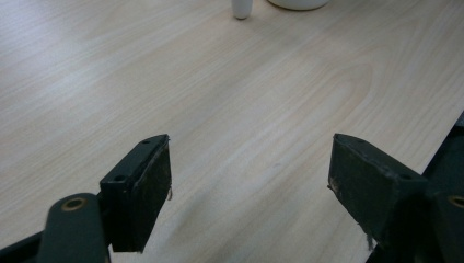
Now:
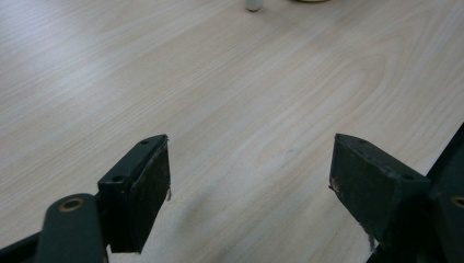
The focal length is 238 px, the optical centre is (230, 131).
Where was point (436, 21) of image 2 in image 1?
[420, 31]
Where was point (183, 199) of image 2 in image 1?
[166, 218]
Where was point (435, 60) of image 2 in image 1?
[420, 71]
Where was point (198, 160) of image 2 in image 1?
[182, 175]
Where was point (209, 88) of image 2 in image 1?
[195, 99]
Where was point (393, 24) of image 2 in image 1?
[379, 34]
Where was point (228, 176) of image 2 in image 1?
[213, 193]
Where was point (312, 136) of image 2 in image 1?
[299, 149]
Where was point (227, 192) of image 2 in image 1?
[211, 209]
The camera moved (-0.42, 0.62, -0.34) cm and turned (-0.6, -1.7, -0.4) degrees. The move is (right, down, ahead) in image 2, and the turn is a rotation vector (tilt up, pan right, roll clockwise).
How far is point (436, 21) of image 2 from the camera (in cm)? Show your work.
Same point in image 1: (420, 31)
Lens distortion: small
Corrected for the turn = (420, 31) rotated by (0.6, 1.7, 0.4) degrees = (433, 27)
Shift in y = 27 - 21 = 6 px, too small to triangulate
Estimated depth: about 19.7 cm
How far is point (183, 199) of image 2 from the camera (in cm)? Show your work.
Same point in image 1: (166, 218)
Lens distortion: small
Corrected for the turn = (166, 218) rotated by (0.6, 1.7, 0.4) degrees = (173, 214)
Shift in y = 214 - 199 = 15 px
Pixels from centre = 214 - 131 = 83 px
Depth = (focal length * move down - pixels from centre * move ahead) / shift = (238 * 0.62 - 83 * (-0.34)) / 15 = (147.56 - (-28.22)) / 15 = 175.78 / 15 = 11.7 cm
